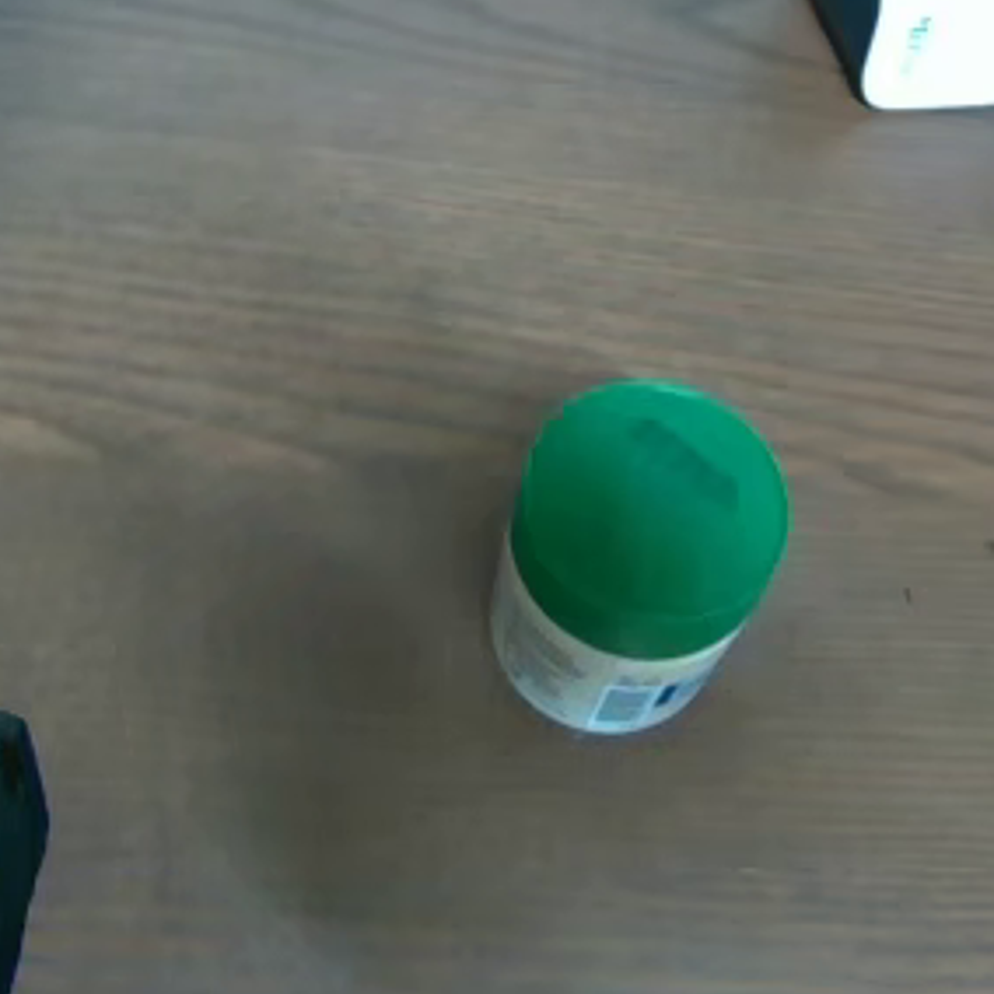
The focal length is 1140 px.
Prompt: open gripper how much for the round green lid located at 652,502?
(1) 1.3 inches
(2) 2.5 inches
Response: (2)

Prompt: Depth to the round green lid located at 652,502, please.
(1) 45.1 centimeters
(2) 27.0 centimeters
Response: (2)

